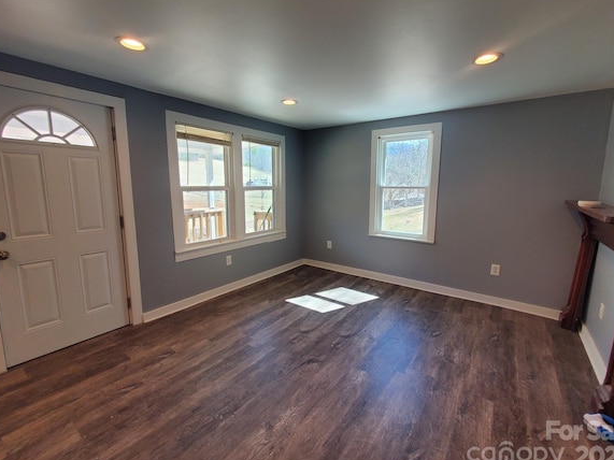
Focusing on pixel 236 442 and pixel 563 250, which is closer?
pixel 236 442

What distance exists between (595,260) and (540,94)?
1.63m

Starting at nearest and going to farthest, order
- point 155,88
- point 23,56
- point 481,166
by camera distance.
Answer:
point 23,56 → point 155,88 → point 481,166

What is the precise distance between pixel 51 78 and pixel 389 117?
3.39m

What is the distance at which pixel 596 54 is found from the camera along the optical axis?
1.81 m

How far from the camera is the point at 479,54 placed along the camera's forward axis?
1.83 meters

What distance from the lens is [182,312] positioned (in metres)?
3.13

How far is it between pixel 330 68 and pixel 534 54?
136 centimetres

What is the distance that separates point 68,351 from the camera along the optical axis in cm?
242

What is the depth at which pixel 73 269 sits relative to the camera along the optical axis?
2.45m

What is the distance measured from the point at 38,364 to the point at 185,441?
1.56 metres

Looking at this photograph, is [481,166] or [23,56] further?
[481,166]

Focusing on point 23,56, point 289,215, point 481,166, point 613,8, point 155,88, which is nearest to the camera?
point 613,8

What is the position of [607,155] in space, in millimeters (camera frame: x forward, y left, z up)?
(2480, -2728, 681)

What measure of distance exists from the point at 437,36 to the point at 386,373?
229 centimetres

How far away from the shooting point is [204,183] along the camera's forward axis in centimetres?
334

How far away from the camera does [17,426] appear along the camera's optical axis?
1.70 m

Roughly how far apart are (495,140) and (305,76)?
7.27ft

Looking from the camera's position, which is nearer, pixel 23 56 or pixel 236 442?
pixel 236 442

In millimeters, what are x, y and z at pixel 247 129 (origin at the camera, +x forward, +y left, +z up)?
(3681, 769, 1321)

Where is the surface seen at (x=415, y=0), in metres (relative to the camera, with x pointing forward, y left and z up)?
(1.32, -0.52, 1.10)

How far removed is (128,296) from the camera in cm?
281

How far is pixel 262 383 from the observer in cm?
204
